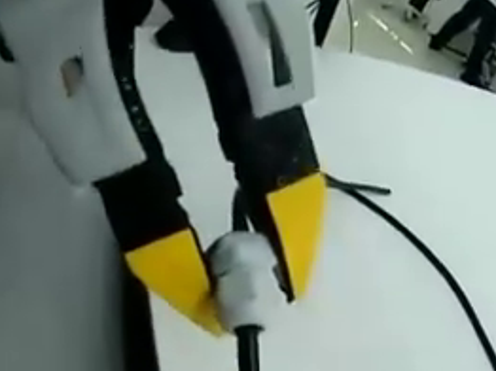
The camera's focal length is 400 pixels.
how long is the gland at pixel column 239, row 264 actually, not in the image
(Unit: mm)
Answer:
28 millimetres
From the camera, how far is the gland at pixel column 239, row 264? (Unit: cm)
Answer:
11.5 centimetres
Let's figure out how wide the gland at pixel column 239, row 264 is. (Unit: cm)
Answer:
1.9 centimetres
